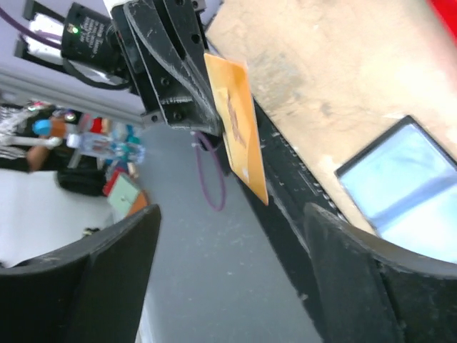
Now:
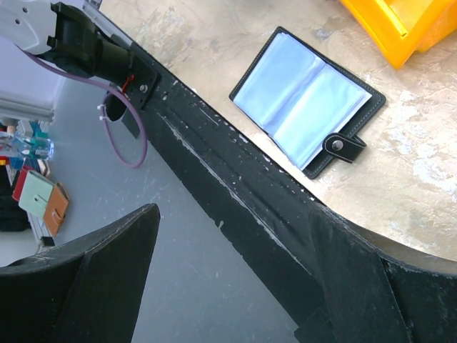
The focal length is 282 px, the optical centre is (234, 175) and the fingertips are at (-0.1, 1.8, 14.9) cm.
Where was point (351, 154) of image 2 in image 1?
out of view
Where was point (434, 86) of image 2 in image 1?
out of view
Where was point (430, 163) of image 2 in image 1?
out of view
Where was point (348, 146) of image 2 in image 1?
out of view
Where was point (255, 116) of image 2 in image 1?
[363, 205]
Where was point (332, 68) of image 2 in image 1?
out of view
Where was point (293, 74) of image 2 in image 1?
[416, 178]
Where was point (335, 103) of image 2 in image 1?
out of view
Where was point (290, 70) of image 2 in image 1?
[413, 172]
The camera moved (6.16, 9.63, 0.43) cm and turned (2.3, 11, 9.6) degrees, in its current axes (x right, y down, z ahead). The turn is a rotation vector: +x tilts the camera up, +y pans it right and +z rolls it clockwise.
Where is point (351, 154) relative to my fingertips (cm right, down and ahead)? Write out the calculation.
Match in image 1: out of view, so can't triangulate
Estimated depth ≈ 25.5 cm
Right of the camera = (x - centre x) · depth / focal length = (351 - 234) · 25.5 / 282 = 10.6 cm
Down from the camera = (y - centre y) · depth / focal length = (154 - 175) · 25.5 / 282 = -1.9 cm
Offset = (right, down, depth) - fingertips = (10.6, -1.9, 25.5) - (-0.1, 1.8, 14.9) = (10.7, -3.7, 10.6) cm
Between the fingers? no
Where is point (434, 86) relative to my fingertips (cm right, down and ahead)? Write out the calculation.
Match in image 1: out of view, so can't triangulate
Estimated depth ≈ 23.3 cm
Right of the camera ≈ 16.8 cm
Down from the camera ≈ -7.5 cm
Offset = (right, down, depth) - fingertips = (16.8, -7.5, 23.3) - (-0.1, 1.8, 14.9) = (16.9, -9.3, 8.4) cm
Between the fingers? no
